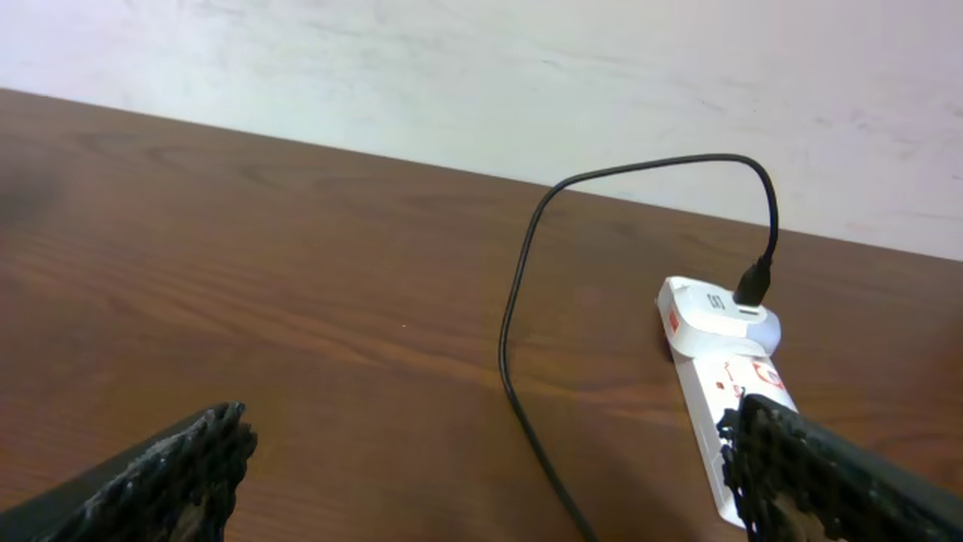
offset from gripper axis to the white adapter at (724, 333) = 6 in to the right and 4 in down
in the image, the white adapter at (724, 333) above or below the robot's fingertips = above
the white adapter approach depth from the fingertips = 8 in
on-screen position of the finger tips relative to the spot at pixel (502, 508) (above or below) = above
